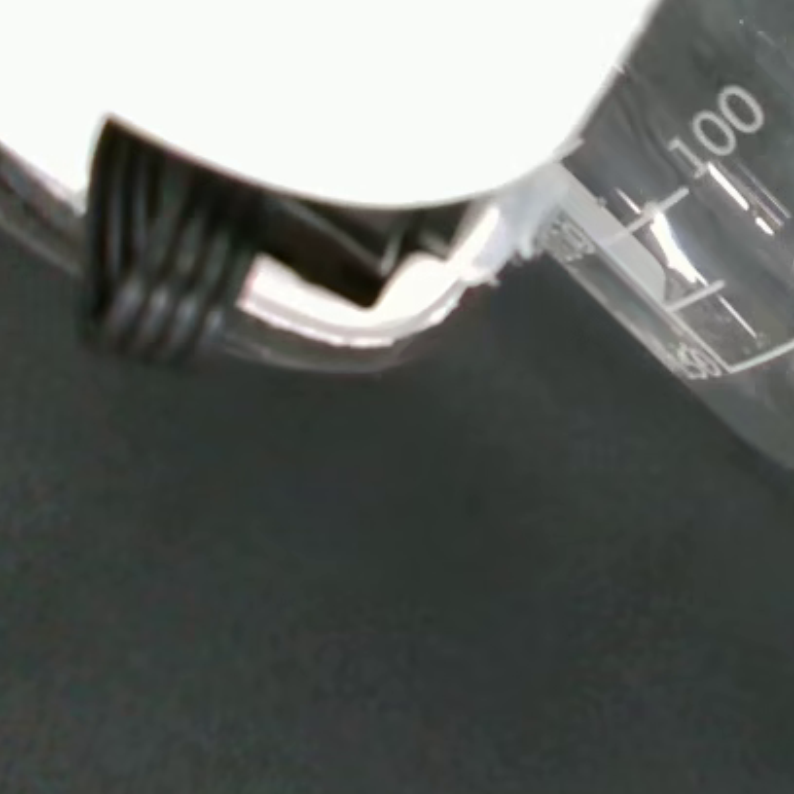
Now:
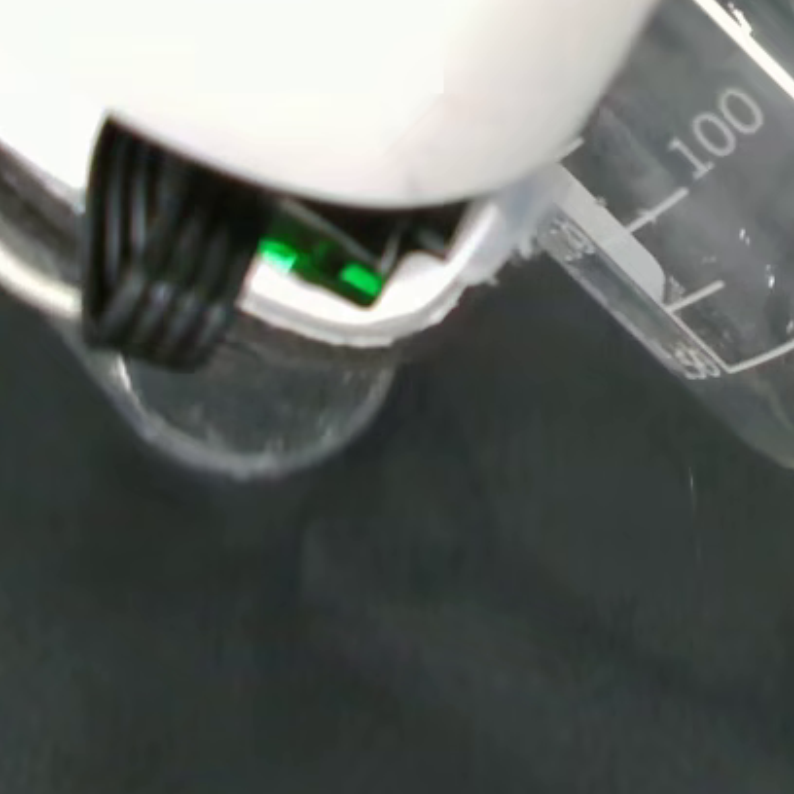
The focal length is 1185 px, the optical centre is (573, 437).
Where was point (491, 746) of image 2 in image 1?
[486, 459]
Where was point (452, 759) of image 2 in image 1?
[450, 469]
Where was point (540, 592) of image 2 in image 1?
[540, 318]
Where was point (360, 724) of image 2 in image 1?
[366, 430]
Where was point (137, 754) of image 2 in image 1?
[146, 442]
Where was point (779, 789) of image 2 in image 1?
[731, 511]
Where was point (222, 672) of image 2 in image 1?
[231, 369]
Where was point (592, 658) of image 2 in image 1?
[583, 385]
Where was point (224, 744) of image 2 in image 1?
[234, 439]
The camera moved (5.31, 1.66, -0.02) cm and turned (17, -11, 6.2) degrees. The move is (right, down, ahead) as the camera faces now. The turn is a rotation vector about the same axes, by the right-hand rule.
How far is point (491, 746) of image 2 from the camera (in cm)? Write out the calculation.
Same point in image 1: (486, 459)
Lens distortion: small
With the camera's turn undone = (486, 459) rotated by (-17, 11, -6.2) degrees = (740, 822)
Parallax in x = 740 - 491 = 249 px
Pixels from centre = 740 - 573 = 167 px
Depth = (focal length × move right - pixels from centre × move ahead) / parallax = (1185 × 5.31 - 167 × (-0.02)) / 249 = (6292.35 - (-3.34)) / 249 = 6295.69 / 249 = 25.3 cm
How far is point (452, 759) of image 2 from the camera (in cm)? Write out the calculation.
Same point in image 1: (450, 469)
Lens distortion: small
With the camera's turn undone = (450, 469) rotated by (-17, 11, -6.2) degrees = (703, 836)
Parallax in x = 703 - 452 = 251 px
Pixels from centre = 703 - 573 = 130 px
Depth = (focal length × move right - pixels from centre × move ahead) / parallax = (1185 × 5.31 - 130 × (-0.02)) / 251 = (6292.35 - (-2.6)) / 251 = 6294.95 / 251 = 25.1 cm
